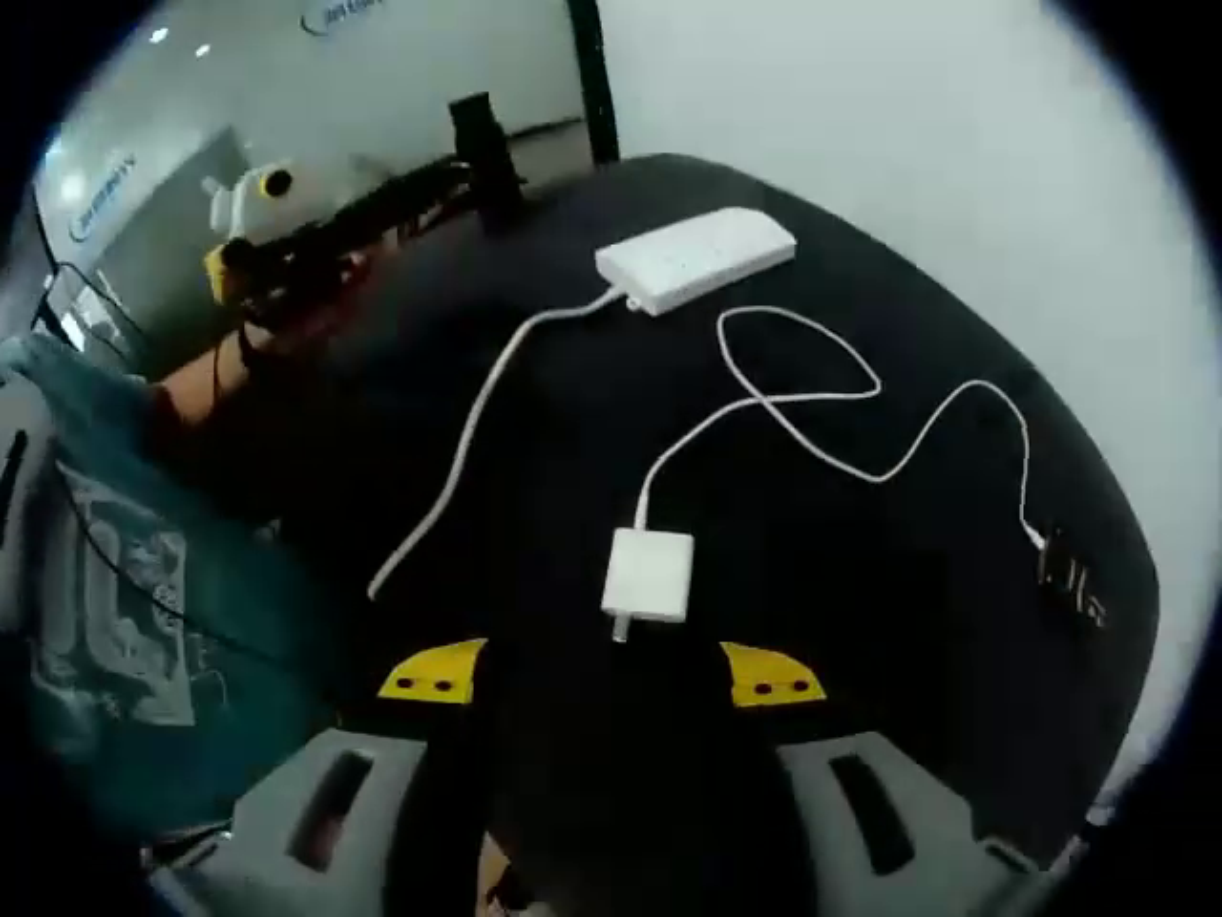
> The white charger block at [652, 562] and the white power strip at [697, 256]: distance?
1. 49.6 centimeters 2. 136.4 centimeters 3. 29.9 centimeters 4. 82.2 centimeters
3. 29.9 centimeters
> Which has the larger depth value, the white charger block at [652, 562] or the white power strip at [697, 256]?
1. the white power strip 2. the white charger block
1. the white power strip
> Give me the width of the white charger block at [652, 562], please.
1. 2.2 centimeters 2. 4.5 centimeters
2. 4.5 centimeters
